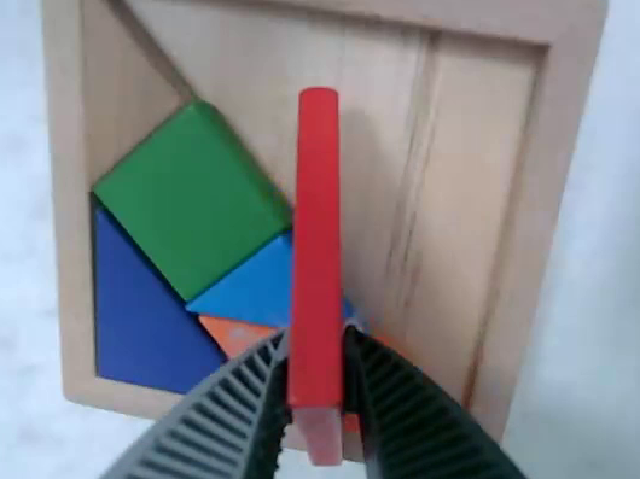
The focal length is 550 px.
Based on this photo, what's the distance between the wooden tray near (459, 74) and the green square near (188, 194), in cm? About 6.9 cm.
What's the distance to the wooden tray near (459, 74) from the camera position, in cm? About 12.4 cm.
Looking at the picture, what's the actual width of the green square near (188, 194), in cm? About 3.6 cm.
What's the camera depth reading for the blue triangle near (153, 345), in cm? About 14.7 cm.
